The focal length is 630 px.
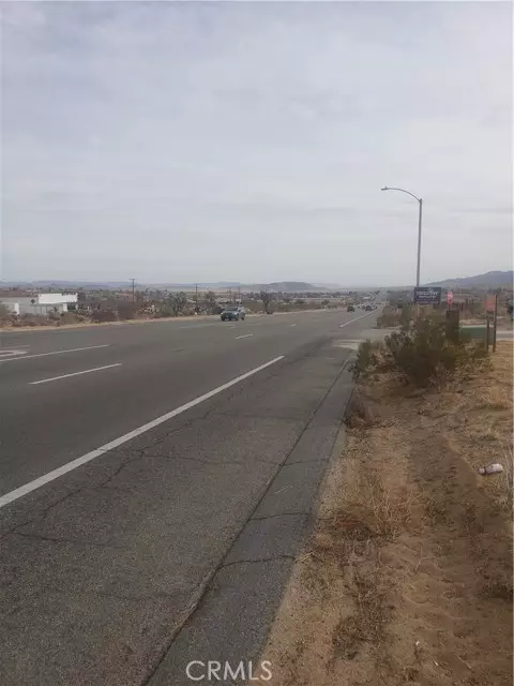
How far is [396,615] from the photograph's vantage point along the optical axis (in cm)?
408

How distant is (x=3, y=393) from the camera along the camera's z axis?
39.8ft

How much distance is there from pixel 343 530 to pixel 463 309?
57.2 m

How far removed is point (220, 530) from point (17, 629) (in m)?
2.01

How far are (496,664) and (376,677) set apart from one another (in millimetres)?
736

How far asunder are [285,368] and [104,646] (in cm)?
1446

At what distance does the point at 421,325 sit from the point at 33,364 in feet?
33.9

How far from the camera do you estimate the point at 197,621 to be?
3924 mm

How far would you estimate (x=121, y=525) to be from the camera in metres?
5.44

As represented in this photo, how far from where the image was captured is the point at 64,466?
7098 millimetres

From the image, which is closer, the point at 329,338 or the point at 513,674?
the point at 513,674

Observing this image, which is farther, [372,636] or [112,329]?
[112,329]

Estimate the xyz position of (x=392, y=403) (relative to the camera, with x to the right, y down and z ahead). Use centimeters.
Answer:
(271, 121, 1251)

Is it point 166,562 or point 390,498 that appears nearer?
point 166,562

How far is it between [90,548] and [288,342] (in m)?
23.3

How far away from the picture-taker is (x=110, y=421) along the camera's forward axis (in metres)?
9.62

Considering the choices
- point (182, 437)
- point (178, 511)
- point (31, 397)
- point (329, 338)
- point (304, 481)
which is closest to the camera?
point (178, 511)

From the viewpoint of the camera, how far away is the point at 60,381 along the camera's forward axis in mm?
13914

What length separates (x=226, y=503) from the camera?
614 centimetres

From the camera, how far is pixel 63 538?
16.8ft

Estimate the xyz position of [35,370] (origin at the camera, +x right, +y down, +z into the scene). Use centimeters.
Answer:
(-562, 69, 1589)

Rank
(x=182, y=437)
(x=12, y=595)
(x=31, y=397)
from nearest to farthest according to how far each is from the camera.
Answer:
(x=12, y=595) < (x=182, y=437) < (x=31, y=397)

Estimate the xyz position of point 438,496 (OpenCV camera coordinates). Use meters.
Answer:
(1.86, 1.57, 6.39)
